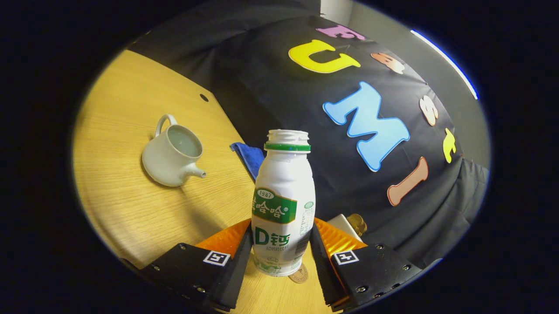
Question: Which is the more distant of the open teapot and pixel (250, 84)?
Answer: Pixel (250, 84).

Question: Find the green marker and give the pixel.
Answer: Not found.

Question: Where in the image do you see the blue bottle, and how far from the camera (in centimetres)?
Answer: No blue bottle in view.

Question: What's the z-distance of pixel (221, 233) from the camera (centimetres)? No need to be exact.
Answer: 10 cm.

